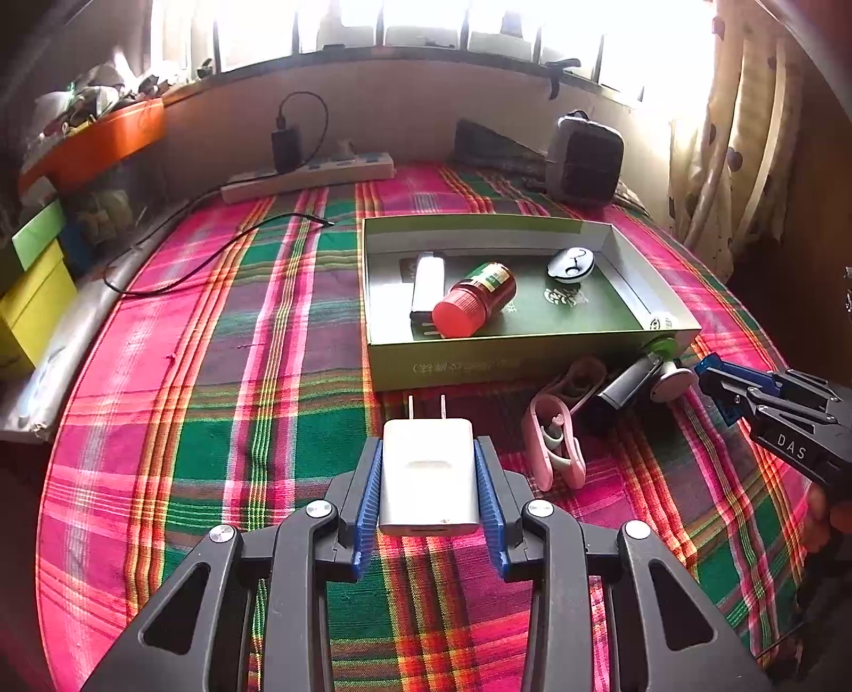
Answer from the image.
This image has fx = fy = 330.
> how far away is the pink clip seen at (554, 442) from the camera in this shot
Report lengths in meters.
0.147 m
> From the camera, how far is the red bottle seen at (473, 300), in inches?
7.3 in
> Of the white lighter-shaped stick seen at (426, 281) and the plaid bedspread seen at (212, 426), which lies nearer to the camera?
the plaid bedspread
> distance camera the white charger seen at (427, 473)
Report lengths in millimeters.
105 mm
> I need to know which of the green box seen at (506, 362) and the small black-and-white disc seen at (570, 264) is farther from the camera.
the small black-and-white disc
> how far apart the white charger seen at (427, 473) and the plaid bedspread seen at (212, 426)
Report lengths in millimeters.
130 mm
